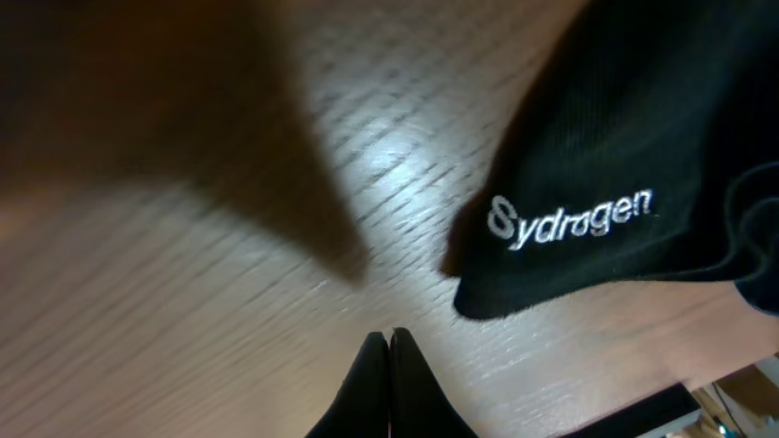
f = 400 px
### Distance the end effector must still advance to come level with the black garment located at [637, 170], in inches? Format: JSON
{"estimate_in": 1.0}

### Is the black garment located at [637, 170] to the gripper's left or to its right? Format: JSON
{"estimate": "right"}

